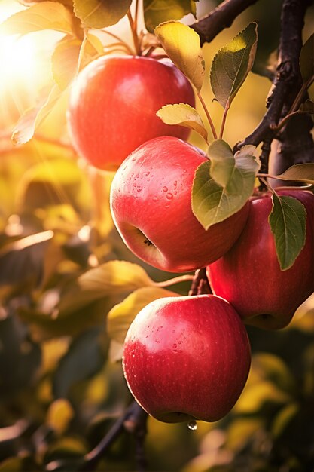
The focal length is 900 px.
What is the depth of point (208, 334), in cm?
47.8
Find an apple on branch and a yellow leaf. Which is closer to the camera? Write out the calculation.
Apple on branch: at (168, 209), depth ≈ 45.7 cm
Yellow leaf: at (132, 310), depth ≈ 54.4 cm
Depths: 45.7 < 54.4
Answer: apple on branch
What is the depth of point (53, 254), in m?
0.692
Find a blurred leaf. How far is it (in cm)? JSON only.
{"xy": [102, 284], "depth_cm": 60.1}
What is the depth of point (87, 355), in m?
0.755
